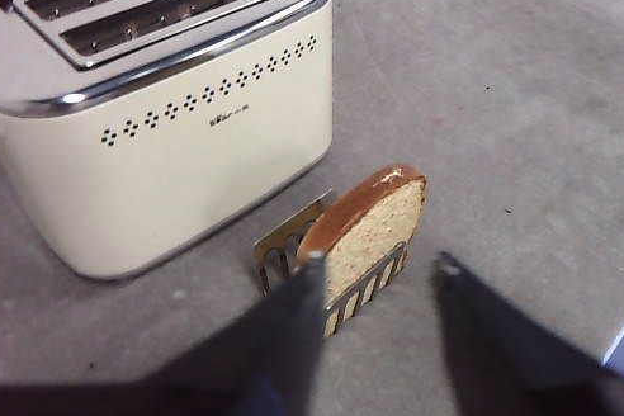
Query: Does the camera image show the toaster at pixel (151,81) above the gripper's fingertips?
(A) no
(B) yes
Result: (B) yes
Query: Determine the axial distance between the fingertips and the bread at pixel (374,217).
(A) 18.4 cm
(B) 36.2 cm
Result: (A) 18.4 cm
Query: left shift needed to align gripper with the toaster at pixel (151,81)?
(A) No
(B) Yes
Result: (B) Yes
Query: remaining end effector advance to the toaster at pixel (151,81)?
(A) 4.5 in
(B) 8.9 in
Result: (B) 8.9 in
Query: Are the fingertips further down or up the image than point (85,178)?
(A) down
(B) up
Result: (A) down
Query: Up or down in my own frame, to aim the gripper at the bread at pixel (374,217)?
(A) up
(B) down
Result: (B) down
